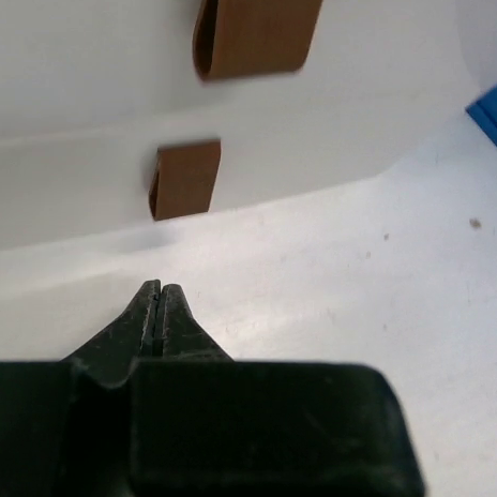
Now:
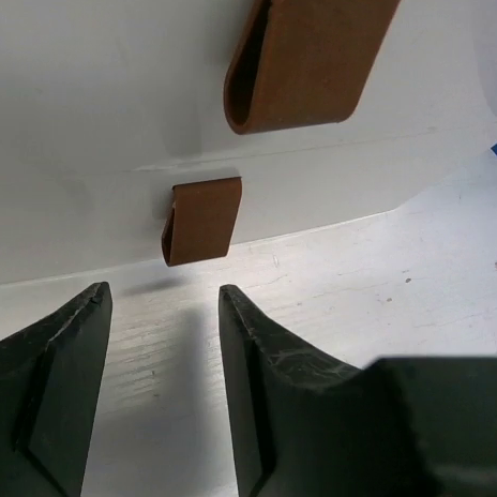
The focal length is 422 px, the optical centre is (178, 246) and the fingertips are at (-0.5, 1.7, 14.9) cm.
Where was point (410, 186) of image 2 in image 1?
[385, 148]
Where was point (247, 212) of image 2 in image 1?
[231, 177]
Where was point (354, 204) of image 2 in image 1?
[332, 166]
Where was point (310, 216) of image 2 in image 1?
[291, 179]
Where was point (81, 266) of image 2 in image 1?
[81, 230]
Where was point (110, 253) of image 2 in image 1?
[107, 217]
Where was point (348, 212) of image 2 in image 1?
[328, 177]
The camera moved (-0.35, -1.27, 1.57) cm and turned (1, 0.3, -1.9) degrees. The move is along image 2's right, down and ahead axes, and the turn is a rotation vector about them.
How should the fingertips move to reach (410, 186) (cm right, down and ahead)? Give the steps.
Match in image 1: (385, 148)
Lens distortion: small
Without the rotation = (385, 148) rotated by (-1, -0.3, 1.9) degrees = (384, 163)
Parallax in x = 384 - 410 = -26 px
Pixels from centre = 384 - 178 = 206 px
Depth = (focal length * move right - pixels from centre * move ahead) / parallax = (422 * (-0.35) - 206 * 1.57) / (-26) = (-147.7 - 323.42) / (-26) = -471.12 / (-26) = 18.1 cm
Right of the camera ≈ 10.1 cm
Down from the camera ≈ -2.6 cm
From the fingertips = (right, down, depth) - fingertips = (10.1, -2.6, 18.1) - (-0.5, 1.7, 14.9) = (10.6, -4.3, 3.2) cm
Is that point where the fingertips would close? no
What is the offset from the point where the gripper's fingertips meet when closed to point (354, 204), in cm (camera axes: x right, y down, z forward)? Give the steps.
Match in image 1: (332, 166)
Lens distortion: small
Without the rotation = (332, 166) rotated by (-1, -0.3, 1.9) degrees = (331, 179)
Parallax in y = 179 - 204 = -25 px
Pixels from centre = 179 - 246 = -67 px
Depth = (focal length * move down - pixels from centre * move ahead) / parallax = (422 * (-1.27) - (-67) * 1.57) / (-25) = (-535.94 - (-105.19)) / (-25) = -430.75 / (-25) = 17.2 cm
Right of the camera = (x - centre x) * depth / focal length = (354 - 178) * 17.2 / 422 = 7.2 cm
Down from the camera = (y - centre y) * depth / focal length = (204 - 246) * 17.2 / 422 = -1.7 cm
From the fingertips = (right, down, depth) - fingertips = (7.2, -1.7, 17.2) - (-0.5, 1.7, 14.9) = (7.7, -3.4, 2.3) cm
Is that point where the fingertips would close? no
